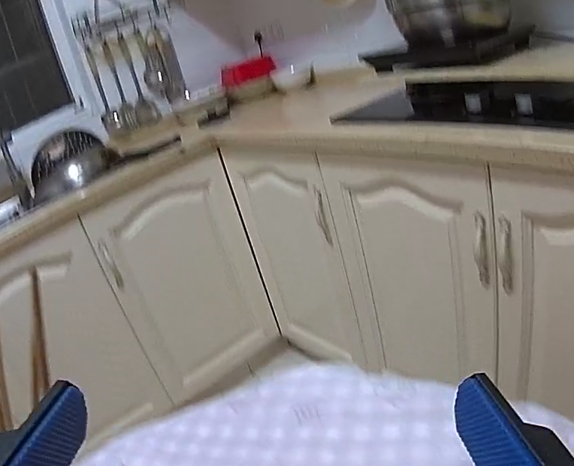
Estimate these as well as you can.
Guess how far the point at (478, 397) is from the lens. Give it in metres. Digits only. 0.10
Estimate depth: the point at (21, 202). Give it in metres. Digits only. 1.33
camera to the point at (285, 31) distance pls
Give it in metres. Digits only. 1.67
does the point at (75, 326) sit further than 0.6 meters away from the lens yes
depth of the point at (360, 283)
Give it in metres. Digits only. 1.06
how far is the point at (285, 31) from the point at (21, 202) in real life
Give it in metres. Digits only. 1.14
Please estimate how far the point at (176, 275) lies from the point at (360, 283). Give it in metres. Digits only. 0.52
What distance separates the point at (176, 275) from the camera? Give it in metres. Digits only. 1.27
